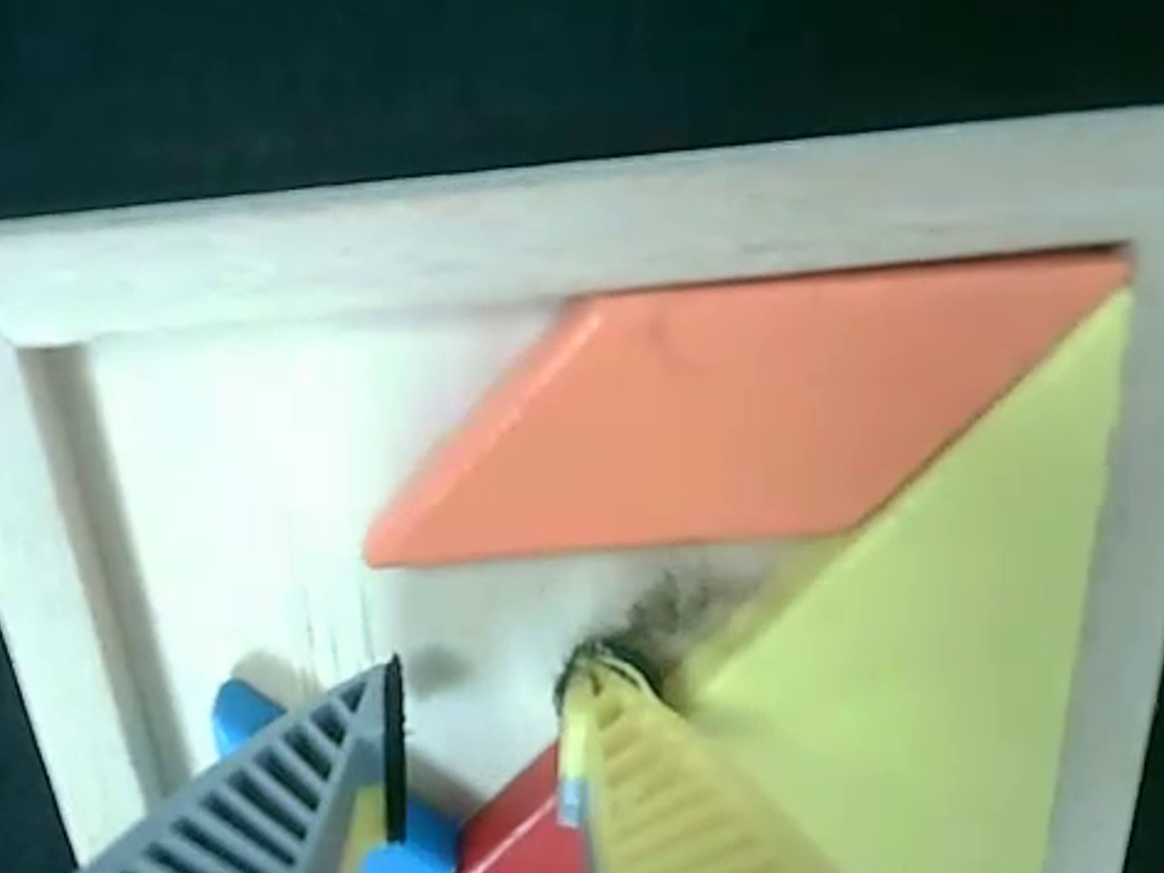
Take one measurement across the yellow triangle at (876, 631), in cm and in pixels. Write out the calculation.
Actual size ≈ 3.4 cm
Edge pixels: (746, 611), (1073, 663)
Size in pixels = √((1073 − 746)² + (663 − 611)²) = 331 px
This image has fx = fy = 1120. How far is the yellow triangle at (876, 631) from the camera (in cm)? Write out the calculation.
Depth = focal length × actual size ÷ size in pixels = 1120 × 3.4 ÷ 331 = 11.5 cm
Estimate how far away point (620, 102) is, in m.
0.097
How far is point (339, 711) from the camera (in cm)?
11.0
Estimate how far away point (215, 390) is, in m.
0.109
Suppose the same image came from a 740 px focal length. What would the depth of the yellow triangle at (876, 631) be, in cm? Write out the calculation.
Depth = focal length × actual size ÷ size in pixels = 740 × 3.4 ÷ 331 = 7.6 cm
